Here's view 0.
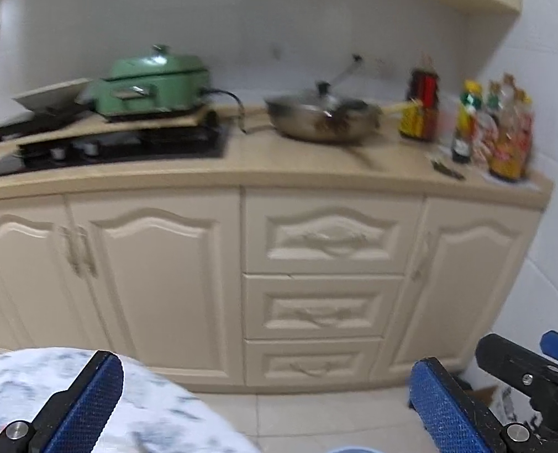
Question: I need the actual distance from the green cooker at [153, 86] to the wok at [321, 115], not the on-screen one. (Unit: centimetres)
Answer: 43.1cm

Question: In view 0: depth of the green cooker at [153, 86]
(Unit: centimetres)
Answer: 73.6cm

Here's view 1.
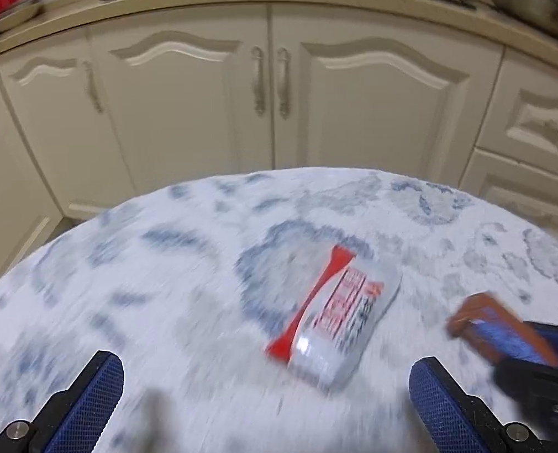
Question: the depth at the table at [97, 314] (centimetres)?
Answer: 16.7cm

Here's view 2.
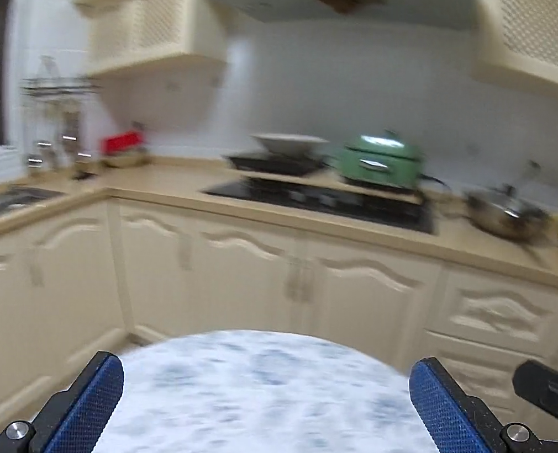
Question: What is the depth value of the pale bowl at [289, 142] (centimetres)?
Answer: 125.8cm

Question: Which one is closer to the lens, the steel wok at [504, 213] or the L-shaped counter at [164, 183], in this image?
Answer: the steel wok

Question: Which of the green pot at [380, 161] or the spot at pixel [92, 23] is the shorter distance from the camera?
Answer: the green pot at [380, 161]

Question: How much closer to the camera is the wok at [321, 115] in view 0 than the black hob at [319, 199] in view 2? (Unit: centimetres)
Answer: 28.8cm

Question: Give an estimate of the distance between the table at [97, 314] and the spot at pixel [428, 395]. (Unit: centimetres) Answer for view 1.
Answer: 16.3cm

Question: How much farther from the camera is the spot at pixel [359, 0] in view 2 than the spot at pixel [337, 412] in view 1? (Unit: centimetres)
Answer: 100.6cm

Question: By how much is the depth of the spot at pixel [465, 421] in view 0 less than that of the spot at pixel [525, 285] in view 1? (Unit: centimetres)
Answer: 10.7cm

